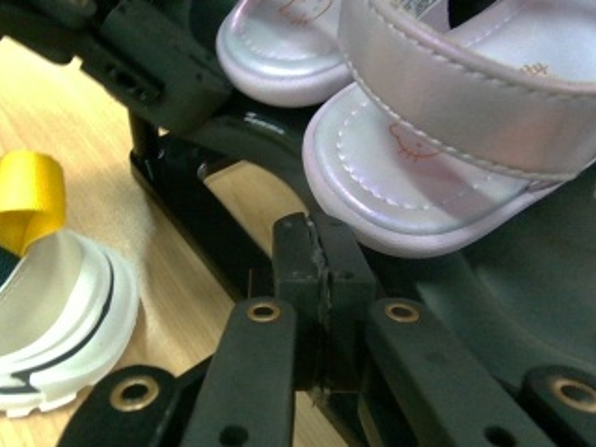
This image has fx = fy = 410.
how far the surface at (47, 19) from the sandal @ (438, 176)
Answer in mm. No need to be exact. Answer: Approx. 107 mm.
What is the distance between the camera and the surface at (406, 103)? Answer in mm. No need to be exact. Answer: Approx. 74 mm.
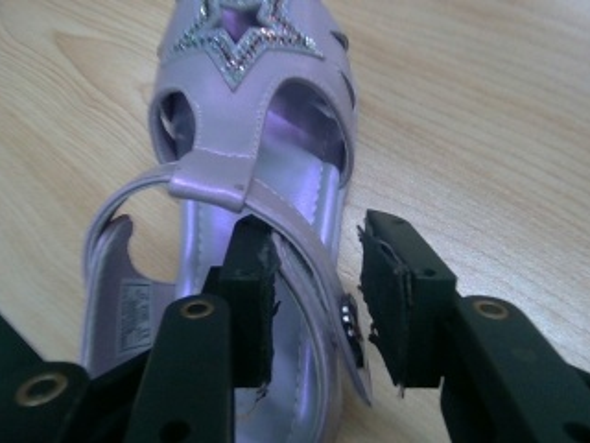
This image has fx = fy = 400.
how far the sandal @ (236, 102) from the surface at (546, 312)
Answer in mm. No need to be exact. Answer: Approx. 120 mm.
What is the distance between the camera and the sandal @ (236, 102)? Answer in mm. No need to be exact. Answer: Approx. 107 mm.
